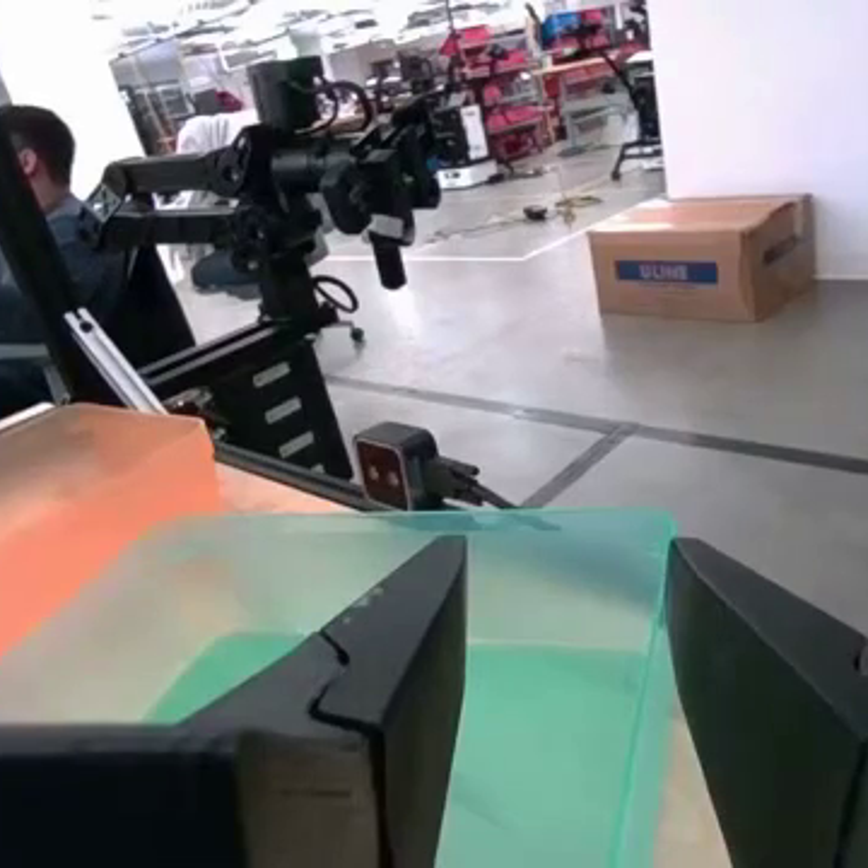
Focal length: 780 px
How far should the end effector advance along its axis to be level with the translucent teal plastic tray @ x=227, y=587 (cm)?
25.3 centimeters

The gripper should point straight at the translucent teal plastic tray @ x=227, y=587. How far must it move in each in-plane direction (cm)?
Left: 15.6 centimeters, down: 15.2 centimeters

